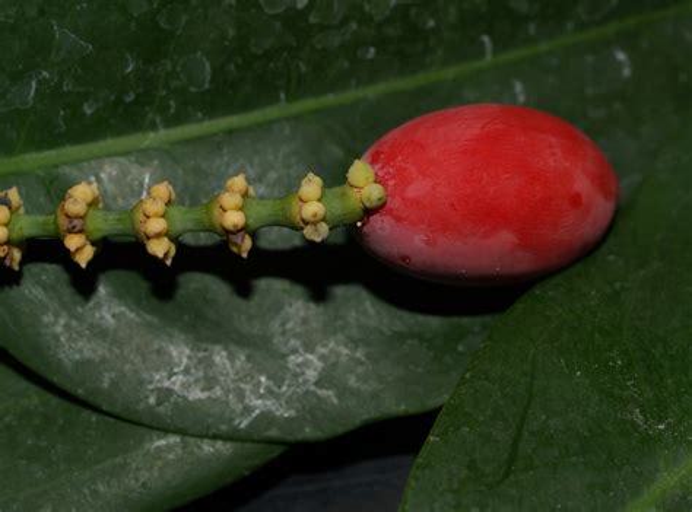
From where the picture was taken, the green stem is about 6.5 in away.
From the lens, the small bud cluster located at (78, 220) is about 6.5 in away.
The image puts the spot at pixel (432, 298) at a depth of 7.3 in.
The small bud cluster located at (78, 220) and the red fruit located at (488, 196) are 1.4 in apart.
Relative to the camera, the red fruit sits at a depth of 6.6 in.
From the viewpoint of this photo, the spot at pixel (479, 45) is 7.4 in away.
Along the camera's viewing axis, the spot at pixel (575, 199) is 6.7 in out.
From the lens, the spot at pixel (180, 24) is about 6.9 in away.
